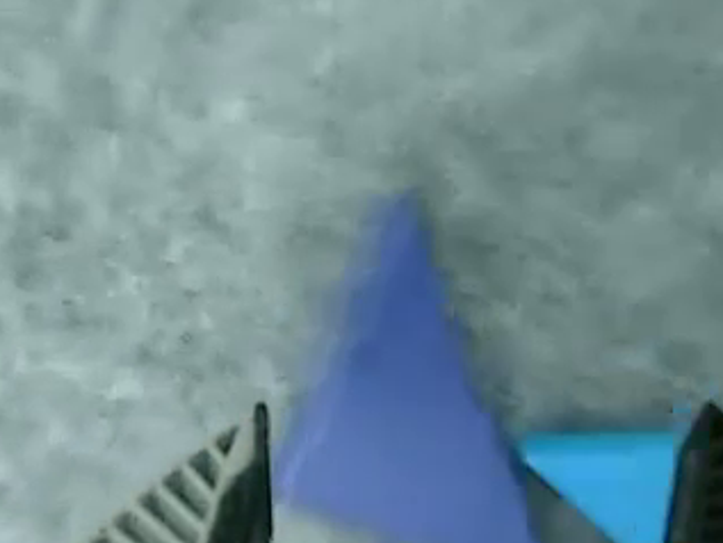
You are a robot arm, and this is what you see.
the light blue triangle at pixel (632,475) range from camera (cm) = 14
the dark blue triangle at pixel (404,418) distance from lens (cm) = 14
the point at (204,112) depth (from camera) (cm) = 13
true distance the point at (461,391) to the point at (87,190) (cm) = 6
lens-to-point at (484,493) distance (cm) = 14
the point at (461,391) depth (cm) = 14
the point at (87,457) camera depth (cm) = 15
